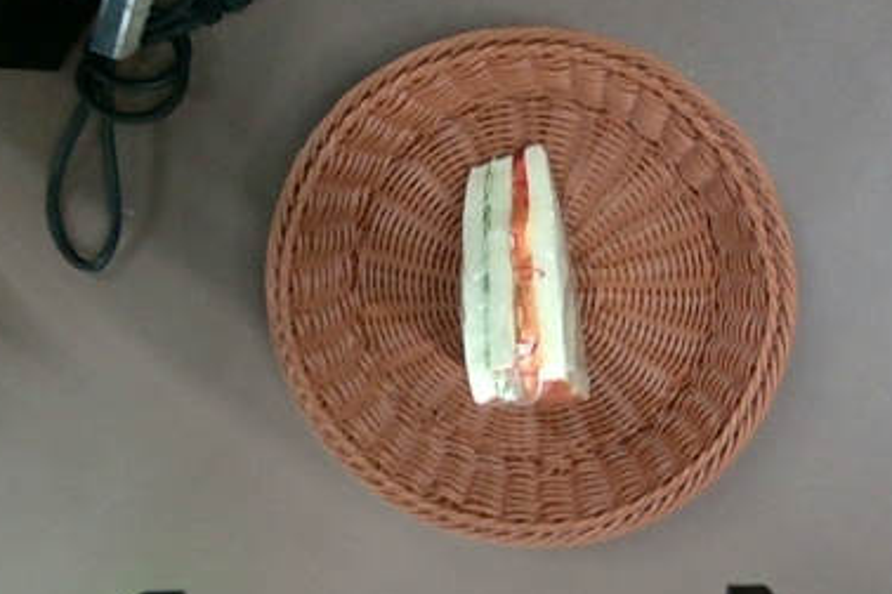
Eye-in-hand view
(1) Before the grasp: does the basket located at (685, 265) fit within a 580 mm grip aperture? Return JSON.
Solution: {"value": true}
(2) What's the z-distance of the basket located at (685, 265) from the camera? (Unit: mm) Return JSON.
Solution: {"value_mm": 536}
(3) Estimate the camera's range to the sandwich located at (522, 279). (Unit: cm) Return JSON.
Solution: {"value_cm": 46.6}
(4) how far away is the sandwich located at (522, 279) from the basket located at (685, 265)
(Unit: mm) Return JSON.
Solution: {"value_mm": 116}
